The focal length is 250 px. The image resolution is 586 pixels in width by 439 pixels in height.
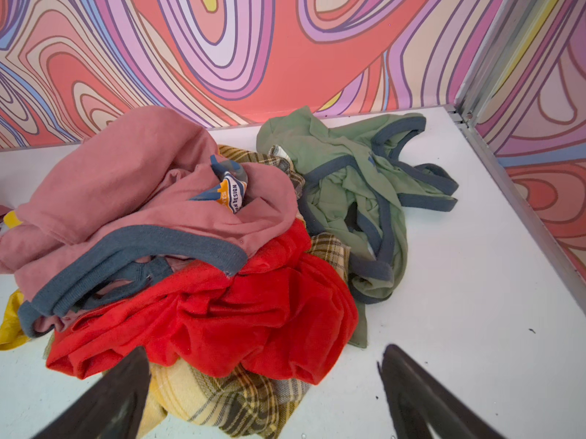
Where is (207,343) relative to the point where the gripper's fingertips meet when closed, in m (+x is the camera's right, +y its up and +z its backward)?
(-0.049, -0.033, -0.077)

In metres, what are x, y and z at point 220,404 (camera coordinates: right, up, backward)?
(-0.061, -0.143, -0.197)

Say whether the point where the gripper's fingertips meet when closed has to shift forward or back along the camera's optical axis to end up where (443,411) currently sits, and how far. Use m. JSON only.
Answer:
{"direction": "back", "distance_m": 0.025}

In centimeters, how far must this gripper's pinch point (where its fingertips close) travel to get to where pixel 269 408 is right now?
16.1

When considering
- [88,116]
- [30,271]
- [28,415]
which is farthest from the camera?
[88,116]

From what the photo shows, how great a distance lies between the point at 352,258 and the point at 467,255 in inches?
5.85

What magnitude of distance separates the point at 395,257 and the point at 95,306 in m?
0.32

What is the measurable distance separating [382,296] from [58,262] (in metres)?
0.31

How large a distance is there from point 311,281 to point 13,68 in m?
0.67

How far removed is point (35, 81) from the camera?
16.81 inches

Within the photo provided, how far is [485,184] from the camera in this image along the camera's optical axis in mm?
386

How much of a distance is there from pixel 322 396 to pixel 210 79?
19.83 inches

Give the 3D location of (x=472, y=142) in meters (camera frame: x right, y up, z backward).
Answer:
(0.302, 0.124, -0.463)

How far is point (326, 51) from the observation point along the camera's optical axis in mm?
440

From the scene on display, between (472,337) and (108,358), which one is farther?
(472,337)

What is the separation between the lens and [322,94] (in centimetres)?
49.6

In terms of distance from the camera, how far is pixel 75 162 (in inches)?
7.46

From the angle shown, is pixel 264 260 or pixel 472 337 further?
pixel 472 337

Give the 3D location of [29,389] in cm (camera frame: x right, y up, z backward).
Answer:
(-29.9, -18.2, -24.1)

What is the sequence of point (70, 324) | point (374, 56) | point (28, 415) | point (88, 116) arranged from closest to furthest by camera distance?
1. point (70, 324)
2. point (28, 415)
3. point (374, 56)
4. point (88, 116)

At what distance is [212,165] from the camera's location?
0.869 ft

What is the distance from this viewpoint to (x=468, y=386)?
0.25m

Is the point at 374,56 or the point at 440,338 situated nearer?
the point at 440,338

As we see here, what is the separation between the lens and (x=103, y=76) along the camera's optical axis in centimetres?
43.4

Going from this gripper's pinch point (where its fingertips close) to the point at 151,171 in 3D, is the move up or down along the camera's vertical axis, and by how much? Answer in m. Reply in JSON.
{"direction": "up", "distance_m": 0.091}

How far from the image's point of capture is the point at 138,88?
0.46 meters

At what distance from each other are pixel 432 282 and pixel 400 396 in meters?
0.25
